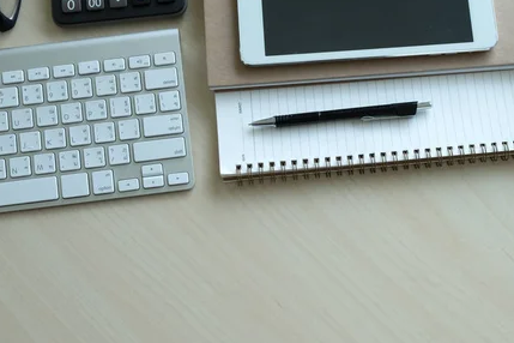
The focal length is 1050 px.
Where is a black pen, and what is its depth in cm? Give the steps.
Location: (346, 114)
Opposite edges: (251, 124), (430, 107)
Span in the image = sqrt((430 - 251)^2 + (124 - 107)^2) = 180 px
True span ≈ 13.7 cm
Distance from the camera = focal length * true span / span in the image = 1050 * 13.7 / 180 = 79.9 cm
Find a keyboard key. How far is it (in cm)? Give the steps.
Location: (158, 150)
Opposite edges: (133, 152), (185, 146)
Span in the image = sqrt((185 - 133)^2 + (152 - 146)^2) = 52 px
True span ≈ 4.0 cm
Distance from the camera = focal length * true span / span in the image = 1050 * 4.0 / 52 = 80.8 cm
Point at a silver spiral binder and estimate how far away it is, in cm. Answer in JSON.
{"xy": [388, 162], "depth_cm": 79.1}
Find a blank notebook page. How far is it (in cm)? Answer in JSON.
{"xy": [422, 132], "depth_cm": 79.6}
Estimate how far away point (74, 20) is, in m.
0.821
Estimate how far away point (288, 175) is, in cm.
80.3
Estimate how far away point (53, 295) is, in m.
0.784
